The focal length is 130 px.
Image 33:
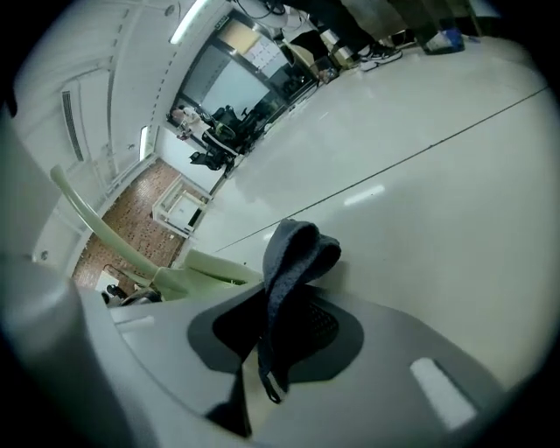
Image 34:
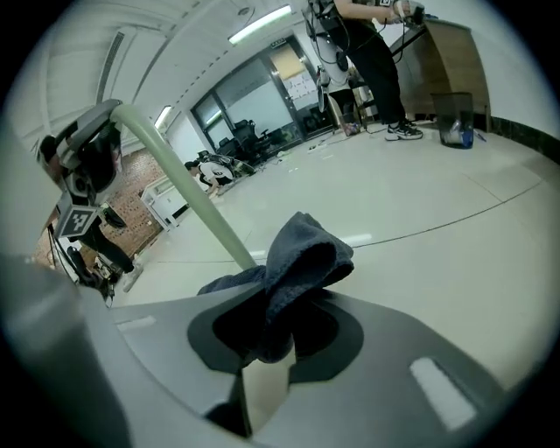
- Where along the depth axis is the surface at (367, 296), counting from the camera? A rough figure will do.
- 6 inches.
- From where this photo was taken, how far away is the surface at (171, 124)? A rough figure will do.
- 117 inches.
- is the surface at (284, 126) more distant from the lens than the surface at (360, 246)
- Yes.
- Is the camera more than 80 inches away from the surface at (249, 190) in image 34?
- No.
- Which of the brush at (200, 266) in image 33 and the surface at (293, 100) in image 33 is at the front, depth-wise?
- The brush at (200, 266) in image 33.
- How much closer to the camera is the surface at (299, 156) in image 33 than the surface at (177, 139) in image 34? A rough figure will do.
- 115 inches.
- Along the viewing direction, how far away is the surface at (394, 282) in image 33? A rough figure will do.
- 3 inches.
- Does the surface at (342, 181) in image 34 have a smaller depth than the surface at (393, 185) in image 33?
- No.
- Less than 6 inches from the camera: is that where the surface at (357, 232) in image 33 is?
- Yes.
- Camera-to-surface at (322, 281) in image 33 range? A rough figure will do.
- 5 inches.
